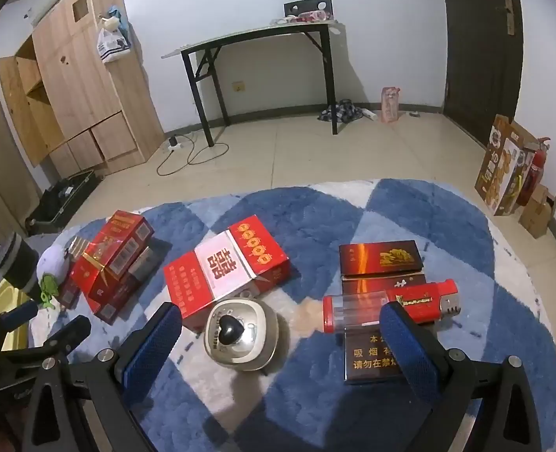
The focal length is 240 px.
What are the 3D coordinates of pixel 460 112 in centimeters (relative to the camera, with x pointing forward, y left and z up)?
(135.3, -141.5, 90.7)

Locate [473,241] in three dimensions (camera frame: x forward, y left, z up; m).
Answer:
(0.179, -0.189, -0.013)

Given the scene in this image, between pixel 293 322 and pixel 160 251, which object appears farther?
pixel 160 251

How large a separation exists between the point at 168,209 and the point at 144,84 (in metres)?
1.95

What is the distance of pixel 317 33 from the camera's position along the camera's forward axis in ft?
4.20

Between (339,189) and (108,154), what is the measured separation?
6.597 ft

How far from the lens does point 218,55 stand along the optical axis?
1.48m

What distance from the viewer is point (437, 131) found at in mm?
1398

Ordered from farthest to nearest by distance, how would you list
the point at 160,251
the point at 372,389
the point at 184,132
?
the point at 184,132 > the point at 160,251 > the point at 372,389

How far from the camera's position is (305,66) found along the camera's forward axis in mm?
1543

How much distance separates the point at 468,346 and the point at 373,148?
4.463 ft

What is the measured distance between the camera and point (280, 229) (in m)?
0.24

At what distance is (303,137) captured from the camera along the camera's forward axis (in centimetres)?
148.6

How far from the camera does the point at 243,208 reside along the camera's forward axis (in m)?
0.28

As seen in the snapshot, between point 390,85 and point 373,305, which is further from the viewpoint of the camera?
point 390,85

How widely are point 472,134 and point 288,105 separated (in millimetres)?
1461

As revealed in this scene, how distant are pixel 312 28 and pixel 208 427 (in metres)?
1.56

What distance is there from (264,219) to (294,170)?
101.4 cm

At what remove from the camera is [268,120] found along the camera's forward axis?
5.853 ft

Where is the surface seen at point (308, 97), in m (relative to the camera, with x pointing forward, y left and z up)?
(1.719, -0.237, 1.016)

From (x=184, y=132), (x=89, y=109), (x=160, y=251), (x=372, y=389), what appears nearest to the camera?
(x=372, y=389)

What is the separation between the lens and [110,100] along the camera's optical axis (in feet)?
4.16

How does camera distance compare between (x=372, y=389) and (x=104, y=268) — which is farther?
(x=104, y=268)
